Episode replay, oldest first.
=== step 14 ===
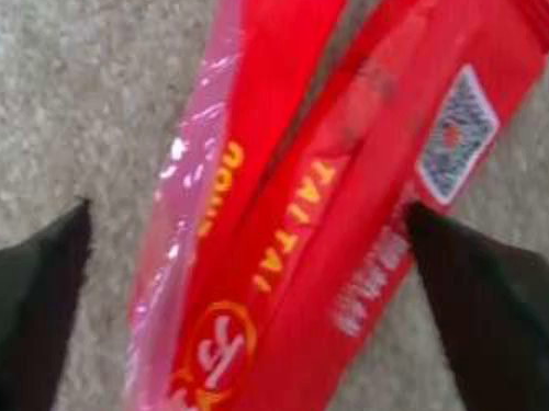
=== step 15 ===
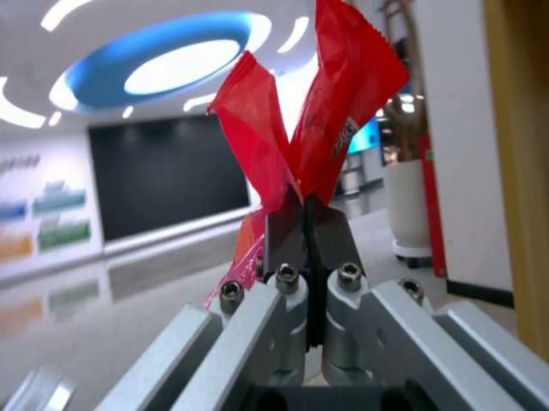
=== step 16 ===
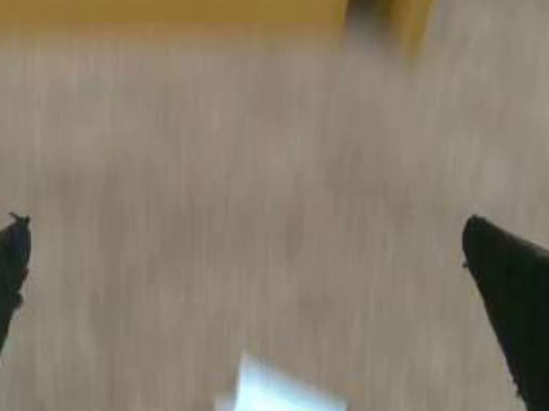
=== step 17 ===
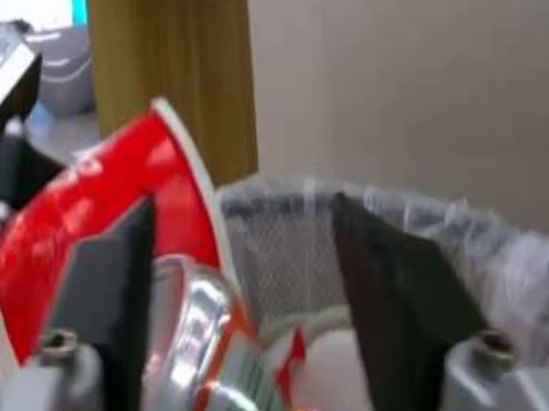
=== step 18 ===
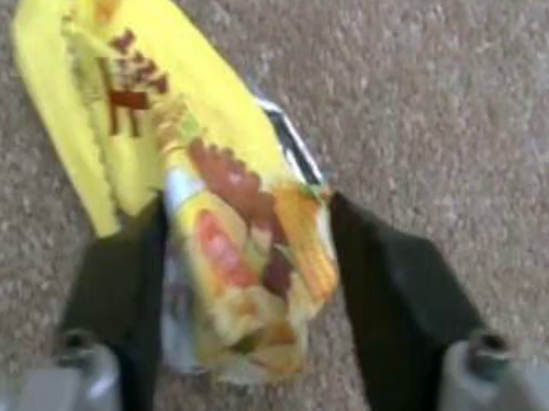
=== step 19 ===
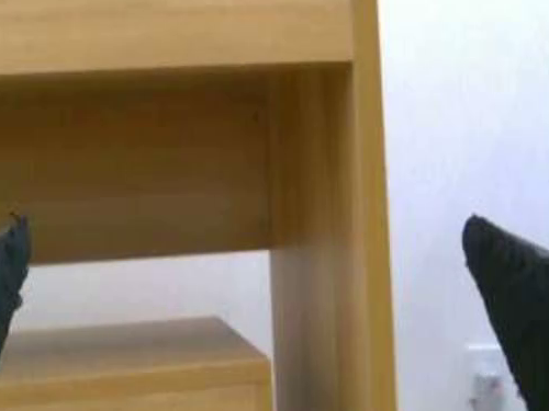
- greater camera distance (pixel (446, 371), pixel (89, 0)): Pixel (446, 371).
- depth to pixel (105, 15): 399 millimeters.
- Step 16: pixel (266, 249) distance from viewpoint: 503 millimeters.
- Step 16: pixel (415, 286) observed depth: 518 millimeters.
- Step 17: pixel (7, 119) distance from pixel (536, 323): 251 millimeters.
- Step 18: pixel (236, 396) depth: 158 millimeters.
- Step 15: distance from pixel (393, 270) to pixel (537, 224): 1061 millimeters.
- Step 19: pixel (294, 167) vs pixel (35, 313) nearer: Pixel (294, 167).
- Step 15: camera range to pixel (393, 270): 1477 millimeters.
